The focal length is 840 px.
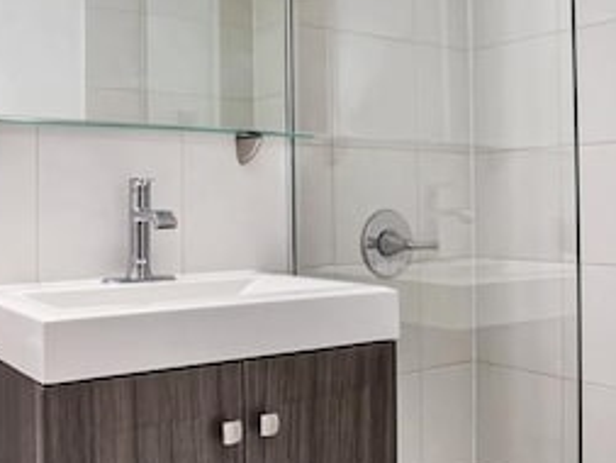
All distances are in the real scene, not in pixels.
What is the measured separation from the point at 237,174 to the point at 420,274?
44cm

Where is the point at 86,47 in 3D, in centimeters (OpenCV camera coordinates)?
(-41, -34, 161)

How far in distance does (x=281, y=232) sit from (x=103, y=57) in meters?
0.50

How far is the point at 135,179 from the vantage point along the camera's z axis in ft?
5.18

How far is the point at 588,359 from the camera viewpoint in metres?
2.01

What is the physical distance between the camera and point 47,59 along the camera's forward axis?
154cm

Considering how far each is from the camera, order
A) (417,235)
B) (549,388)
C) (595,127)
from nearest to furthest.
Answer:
(549,388) → (417,235) → (595,127)

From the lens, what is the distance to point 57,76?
61.0 inches

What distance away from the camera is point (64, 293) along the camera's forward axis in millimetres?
1407

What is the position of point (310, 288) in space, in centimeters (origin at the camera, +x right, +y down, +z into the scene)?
(0, 10, 144)

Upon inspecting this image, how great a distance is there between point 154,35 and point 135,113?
18 centimetres

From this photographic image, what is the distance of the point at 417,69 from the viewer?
65.0 inches

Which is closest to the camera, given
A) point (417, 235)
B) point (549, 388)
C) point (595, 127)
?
point (549, 388)

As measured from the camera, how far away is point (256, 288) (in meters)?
1.59

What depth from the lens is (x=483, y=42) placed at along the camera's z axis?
1517mm

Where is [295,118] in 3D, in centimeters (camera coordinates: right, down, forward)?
(-3, -24, 184)

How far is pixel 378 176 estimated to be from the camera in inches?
67.3

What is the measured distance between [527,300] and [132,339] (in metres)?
0.66

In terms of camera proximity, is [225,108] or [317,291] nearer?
[317,291]

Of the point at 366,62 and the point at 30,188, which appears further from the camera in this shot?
the point at 366,62

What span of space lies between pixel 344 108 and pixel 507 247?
0.53m

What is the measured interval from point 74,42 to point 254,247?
528mm

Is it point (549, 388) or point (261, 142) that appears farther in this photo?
point (261, 142)
